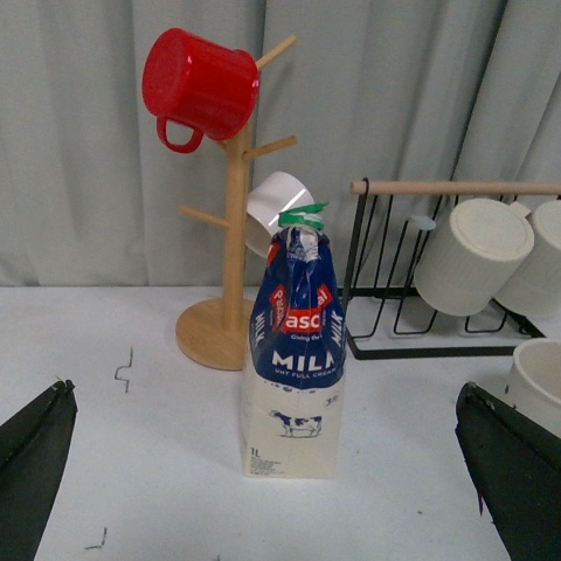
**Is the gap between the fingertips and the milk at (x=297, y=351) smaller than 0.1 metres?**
No

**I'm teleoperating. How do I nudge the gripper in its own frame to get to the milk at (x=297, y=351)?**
Right: 0.044 metres / down: 0.116 metres / forward: 0.162 metres

